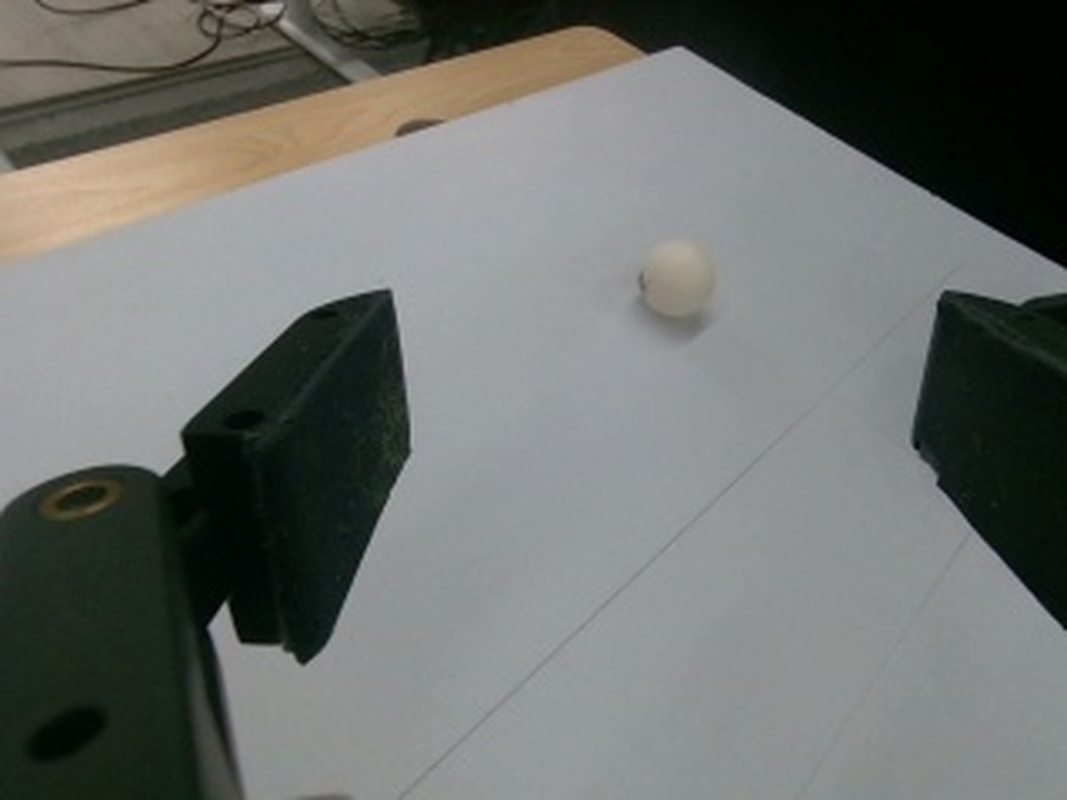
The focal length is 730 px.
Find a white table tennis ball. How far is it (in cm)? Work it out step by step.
Location: (678, 271)
Edges: (641, 278), (715, 278)
Apparent span = 715 - 641 = 74 px
Real span ≈ 3.7 cm
Depth = focal length × real span / apparent span = 730 × 3.7 / 74 = 36.5 cm
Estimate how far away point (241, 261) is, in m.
0.357
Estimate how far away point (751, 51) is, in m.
1.380
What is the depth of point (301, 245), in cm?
37.3
